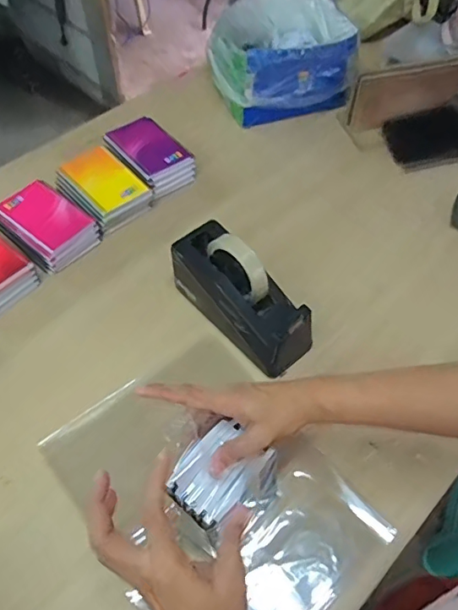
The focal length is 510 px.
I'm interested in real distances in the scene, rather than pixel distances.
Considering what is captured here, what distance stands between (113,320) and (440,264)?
1.715 feet

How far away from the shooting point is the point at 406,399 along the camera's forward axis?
16.91 inches

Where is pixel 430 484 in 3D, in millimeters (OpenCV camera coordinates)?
(229, 204, 567)

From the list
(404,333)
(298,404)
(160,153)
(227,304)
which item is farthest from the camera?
(160,153)

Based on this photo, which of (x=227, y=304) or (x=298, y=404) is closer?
(x=298, y=404)

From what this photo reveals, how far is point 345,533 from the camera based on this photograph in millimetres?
549

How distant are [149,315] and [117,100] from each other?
2.243 meters

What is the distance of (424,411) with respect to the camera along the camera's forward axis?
423mm

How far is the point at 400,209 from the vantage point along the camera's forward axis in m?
0.861

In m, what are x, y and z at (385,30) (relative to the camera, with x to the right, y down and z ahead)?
(0.356, -0.620, 1.167)

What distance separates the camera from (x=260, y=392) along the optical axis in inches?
17.84

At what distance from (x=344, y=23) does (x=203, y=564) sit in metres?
0.943

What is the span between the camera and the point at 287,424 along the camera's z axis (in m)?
0.440

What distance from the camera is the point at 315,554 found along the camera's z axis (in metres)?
0.537

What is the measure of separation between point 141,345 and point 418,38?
86.6 centimetres

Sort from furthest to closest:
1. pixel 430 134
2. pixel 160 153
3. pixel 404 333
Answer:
1. pixel 430 134
2. pixel 160 153
3. pixel 404 333

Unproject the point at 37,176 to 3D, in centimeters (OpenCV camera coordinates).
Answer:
(-31.5, -21.2, 84.5)

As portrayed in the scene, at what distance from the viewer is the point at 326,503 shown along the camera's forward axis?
565 millimetres

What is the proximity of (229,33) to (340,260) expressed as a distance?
535 mm

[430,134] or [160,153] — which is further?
[430,134]

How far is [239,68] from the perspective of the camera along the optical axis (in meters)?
0.876

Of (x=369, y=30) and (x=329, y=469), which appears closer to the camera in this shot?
(x=329, y=469)

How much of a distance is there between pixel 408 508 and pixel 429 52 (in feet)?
3.148
